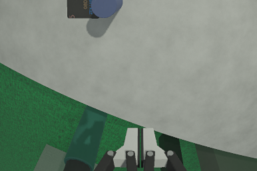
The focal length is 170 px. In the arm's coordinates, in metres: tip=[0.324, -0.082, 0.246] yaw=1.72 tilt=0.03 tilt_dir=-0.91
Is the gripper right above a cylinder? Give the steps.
Cylinder: pixel (106, 4)
Going straight down, the gripper lands at: (142, 64)
Error right in the image ≈ -0.043 m
Error up in the image ≈ 0.102 m
Image right, in the arm's axes = (cos(yaw), sin(yaw)) = (cos(1.72), sin(1.72)) = (-0.149, 0.989)
Image up, in the arm's axes = (-sin(yaw), cos(yaw)) = (-0.989, -0.149)
Move = error right * image right + error up * image up = -0.043 * (-0.149, 0.989) + 0.102 * (-0.989, -0.149) = (-0.094, -0.058) m
New position = tip + move = (0.324, -0.082) + (-0.094, -0.058) = (0.230, -0.140) m
Length of the move = sqrt((-0.094)^2 + (-0.058)^2) = 0.110 m
Lined up (within 0.02 m)? 0.110 >= 0.02, so no
